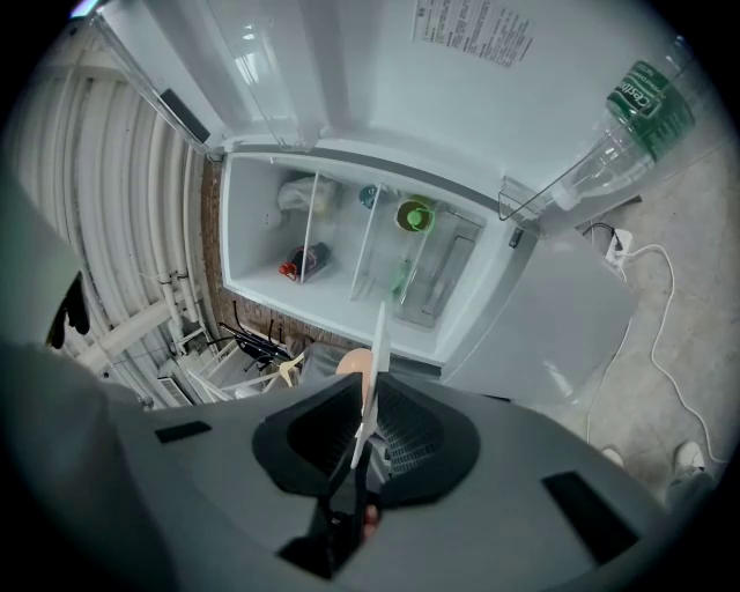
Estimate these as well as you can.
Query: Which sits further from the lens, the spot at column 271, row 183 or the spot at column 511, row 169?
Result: the spot at column 271, row 183
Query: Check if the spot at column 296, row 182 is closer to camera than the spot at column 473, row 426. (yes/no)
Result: no
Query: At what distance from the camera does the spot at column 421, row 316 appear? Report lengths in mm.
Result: 577 mm
